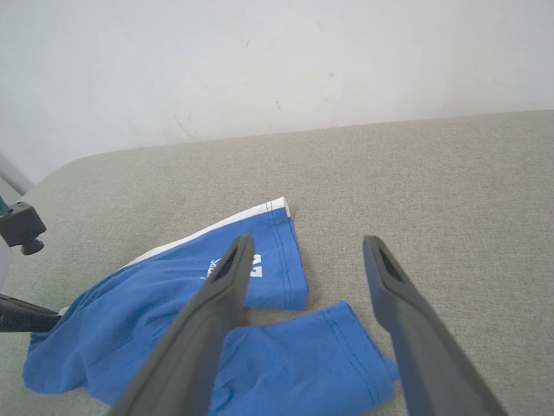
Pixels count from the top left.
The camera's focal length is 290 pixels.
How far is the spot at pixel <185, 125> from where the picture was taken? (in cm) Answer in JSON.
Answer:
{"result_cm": 74.1}
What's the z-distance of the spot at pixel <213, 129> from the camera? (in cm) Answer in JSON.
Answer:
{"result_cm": 73.0}
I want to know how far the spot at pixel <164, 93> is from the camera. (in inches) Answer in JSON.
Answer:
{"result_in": 27.1}
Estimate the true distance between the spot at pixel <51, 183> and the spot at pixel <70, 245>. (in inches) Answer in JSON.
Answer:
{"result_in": 11.4}
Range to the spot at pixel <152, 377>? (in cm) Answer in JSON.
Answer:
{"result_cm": 6.1}
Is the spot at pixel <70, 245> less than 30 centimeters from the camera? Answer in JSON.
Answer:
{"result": false}
